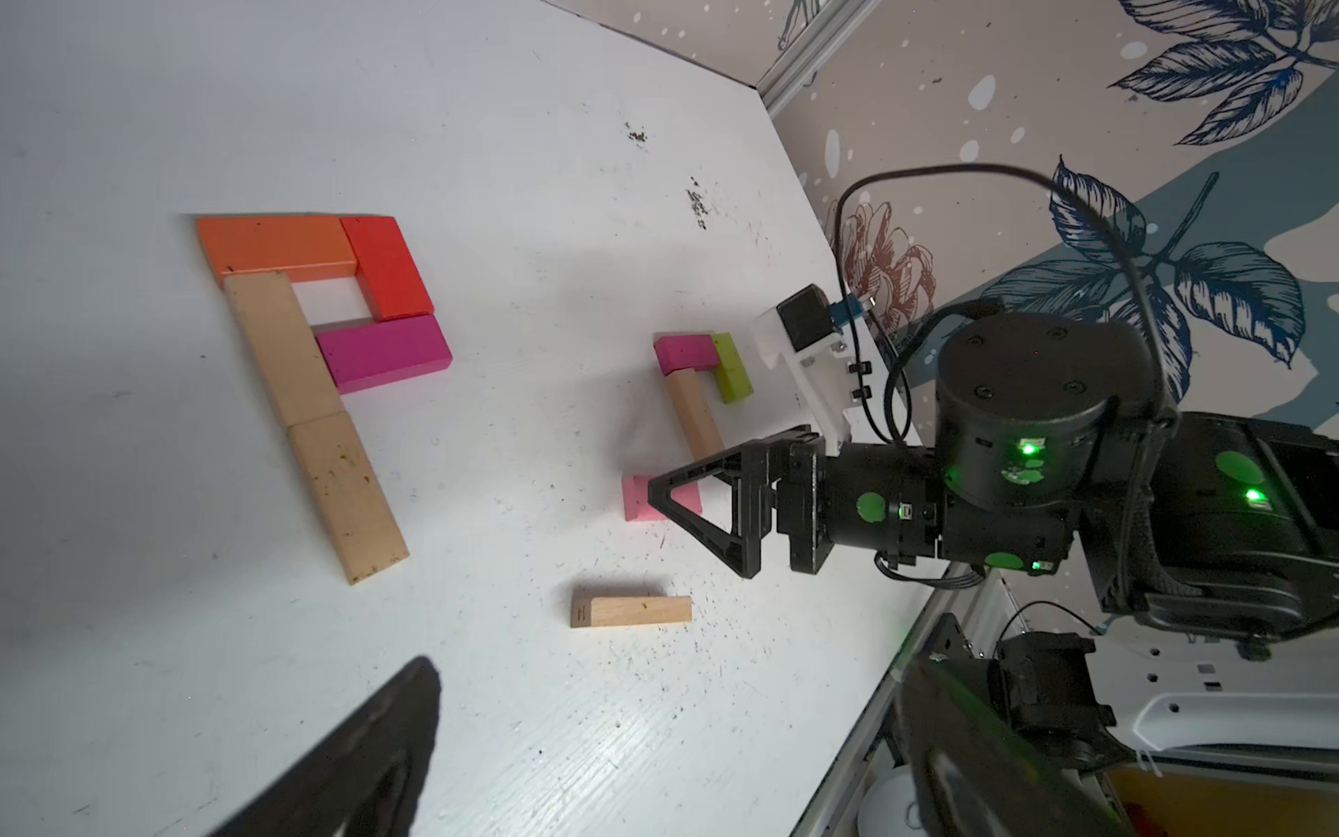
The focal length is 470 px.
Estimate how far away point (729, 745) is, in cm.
32.1
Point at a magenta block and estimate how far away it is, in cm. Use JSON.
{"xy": [392, 350], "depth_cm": 25.7}
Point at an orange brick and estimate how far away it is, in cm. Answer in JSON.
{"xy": [300, 245], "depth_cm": 24.6}
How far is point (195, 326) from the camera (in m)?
0.220
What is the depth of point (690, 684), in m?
0.319
